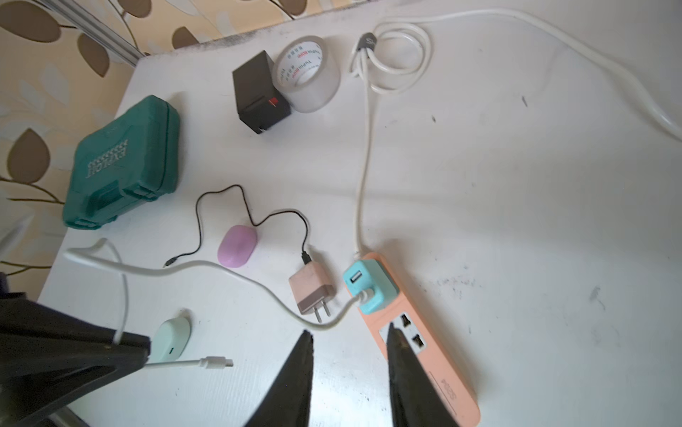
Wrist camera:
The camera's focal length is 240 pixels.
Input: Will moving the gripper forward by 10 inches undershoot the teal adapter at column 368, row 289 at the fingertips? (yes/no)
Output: no
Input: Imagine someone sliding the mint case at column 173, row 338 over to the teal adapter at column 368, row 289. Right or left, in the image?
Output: right
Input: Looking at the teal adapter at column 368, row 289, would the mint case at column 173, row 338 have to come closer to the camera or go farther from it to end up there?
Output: closer
